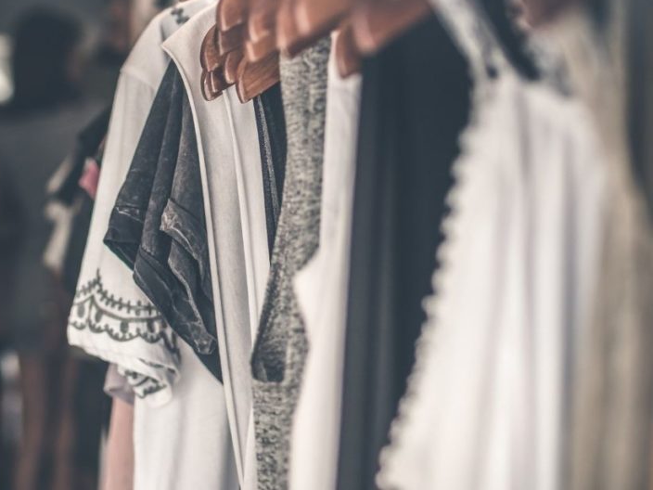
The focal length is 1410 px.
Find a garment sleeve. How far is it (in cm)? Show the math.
Pixel: (109, 281)
Endpoints: (135, 395), (147, 46)
Apparent size = sqrt((147 - 135)**2 + (395 - 46)**2) = 349 px
Real size ~ 36.0 cm
Distance = focal length * real size / apparent size = 1410 * 36.0 / 349 = 145.4 cm
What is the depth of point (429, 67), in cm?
110.8
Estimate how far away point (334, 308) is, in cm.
112.4
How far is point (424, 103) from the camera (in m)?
1.108
